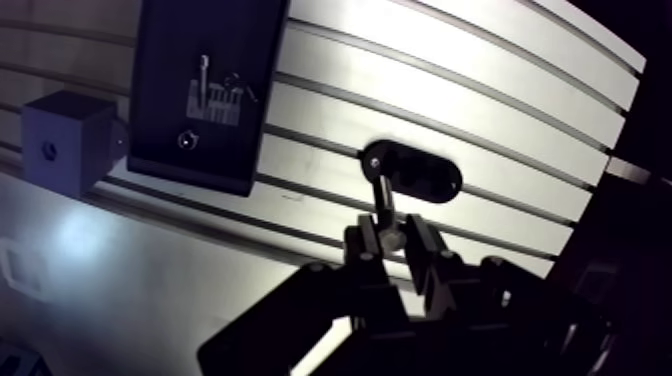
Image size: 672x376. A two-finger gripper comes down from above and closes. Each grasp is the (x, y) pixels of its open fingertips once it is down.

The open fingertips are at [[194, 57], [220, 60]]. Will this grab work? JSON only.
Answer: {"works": true}

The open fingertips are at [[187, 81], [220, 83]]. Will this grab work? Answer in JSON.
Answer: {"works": true}

